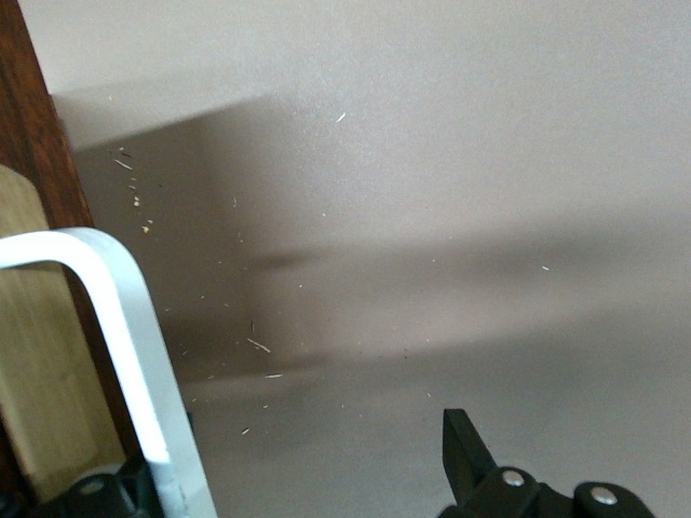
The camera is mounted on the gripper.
### distance from camera to the surface at [489, 173]?
About 226 mm

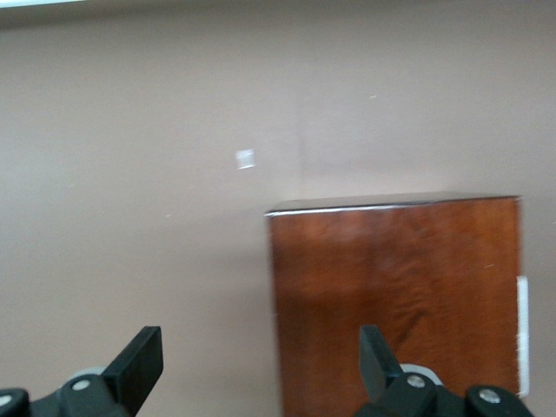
### distance from camera to the surface at [399, 274]?
About 351 mm

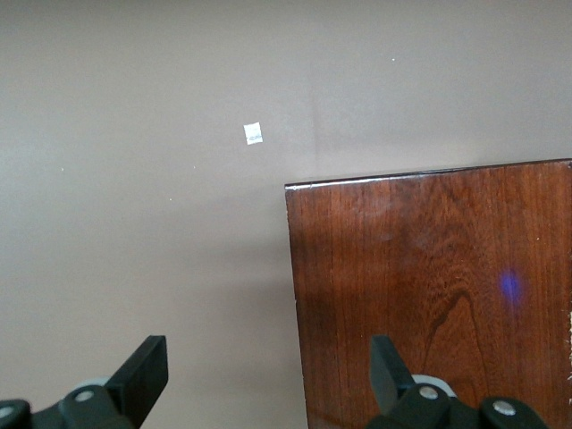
### distance from camera to the surface at [168, 214]?
About 553 mm

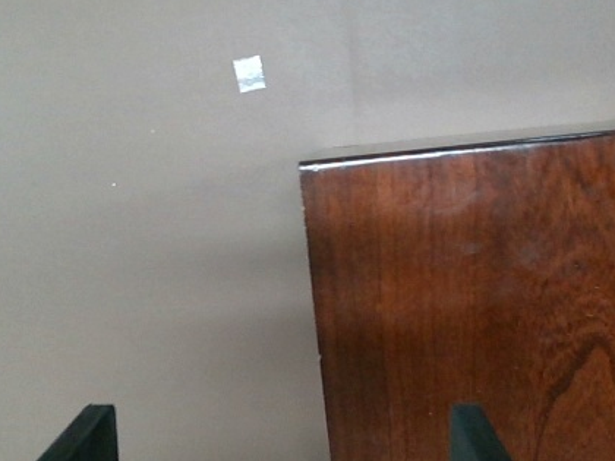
### distance from camera to the surface at [235, 75]?
About 516 mm

